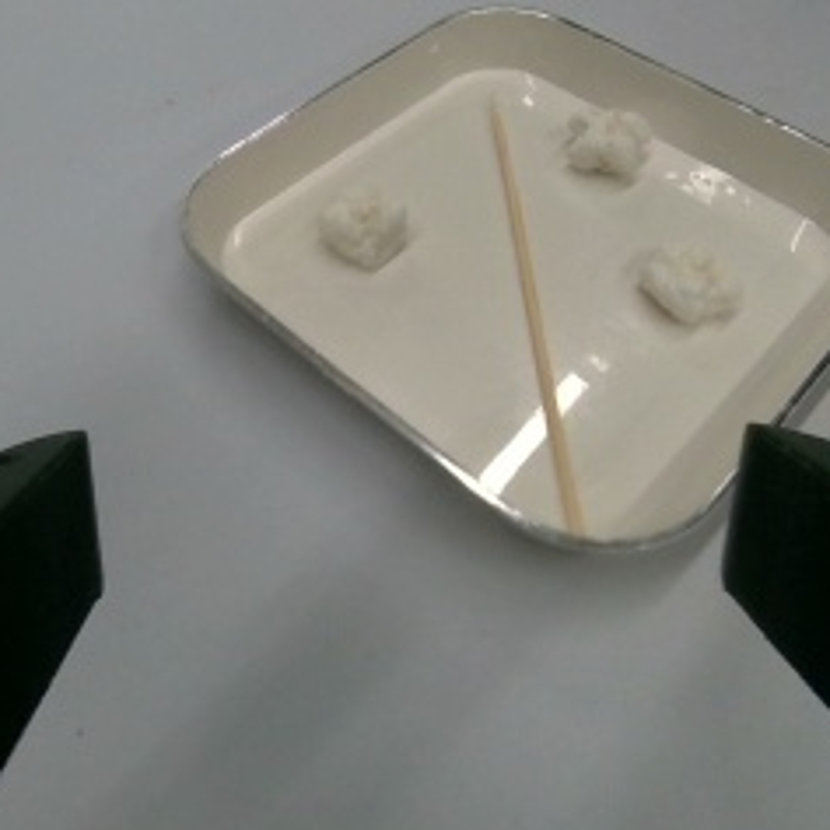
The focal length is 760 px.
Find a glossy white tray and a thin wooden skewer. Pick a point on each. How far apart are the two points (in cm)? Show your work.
Glossy white tray: pixel (411, 330), depth ~ 19.6 cm
Thin wooden skewer: pixel (499, 131), depth ~ 23.7 cm
Gap in the image plane ~ 7.4 cm
Depth gap = 23.7 - 19.6 = 4.1 cm
Straight-line distance = sqrt(gap in the image plane**2 + depth gap**2) = sqrt(7.4**2 + 4.1**2) = 8.5 cm
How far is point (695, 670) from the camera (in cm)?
15.2
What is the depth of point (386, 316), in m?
0.198
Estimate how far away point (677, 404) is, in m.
0.184
